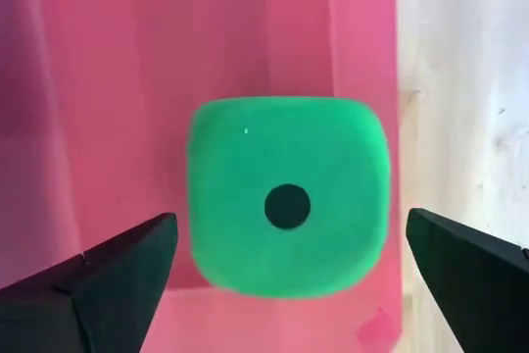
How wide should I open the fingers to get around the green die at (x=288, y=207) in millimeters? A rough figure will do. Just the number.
76
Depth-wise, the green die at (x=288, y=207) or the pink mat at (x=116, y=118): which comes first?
green die
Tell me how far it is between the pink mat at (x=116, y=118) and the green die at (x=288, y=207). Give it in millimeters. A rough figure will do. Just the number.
130
